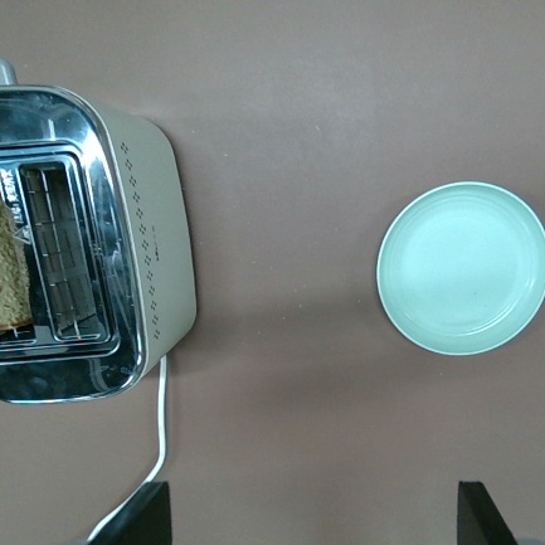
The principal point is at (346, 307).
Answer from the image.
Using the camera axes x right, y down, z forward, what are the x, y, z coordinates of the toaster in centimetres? (-19.7, -10.3, 36.3)
